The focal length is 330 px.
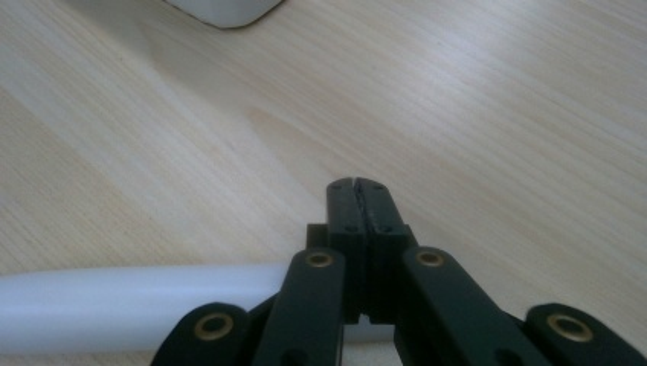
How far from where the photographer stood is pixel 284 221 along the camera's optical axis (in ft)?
0.447

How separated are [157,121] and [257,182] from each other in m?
0.056

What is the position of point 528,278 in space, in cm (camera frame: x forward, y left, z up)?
(13.6, -8.5, -3.9)

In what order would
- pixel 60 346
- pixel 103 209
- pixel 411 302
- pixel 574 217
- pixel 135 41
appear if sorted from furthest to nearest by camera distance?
pixel 135 41, pixel 574 217, pixel 103 209, pixel 60 346, pixel 411 302

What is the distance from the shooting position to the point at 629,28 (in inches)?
8.76

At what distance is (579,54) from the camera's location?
0.205 meters

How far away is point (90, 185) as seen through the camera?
13.5 centimetres

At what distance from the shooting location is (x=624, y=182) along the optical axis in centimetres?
16.3

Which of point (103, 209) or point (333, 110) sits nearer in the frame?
point (103, 209)

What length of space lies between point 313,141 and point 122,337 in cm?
10.4

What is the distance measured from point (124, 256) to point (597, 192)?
21.2cm

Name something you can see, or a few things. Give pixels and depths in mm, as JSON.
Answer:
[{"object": "handle", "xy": [138, 304], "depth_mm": 90}]

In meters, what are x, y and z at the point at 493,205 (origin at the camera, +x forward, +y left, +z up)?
(0.149, -0.078, -0.010)

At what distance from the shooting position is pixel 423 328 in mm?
62

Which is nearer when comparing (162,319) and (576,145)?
(162,319)

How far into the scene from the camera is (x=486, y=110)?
0.576 feet

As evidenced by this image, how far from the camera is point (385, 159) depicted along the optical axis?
15.5 cm

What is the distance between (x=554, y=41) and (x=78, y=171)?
27.3cm
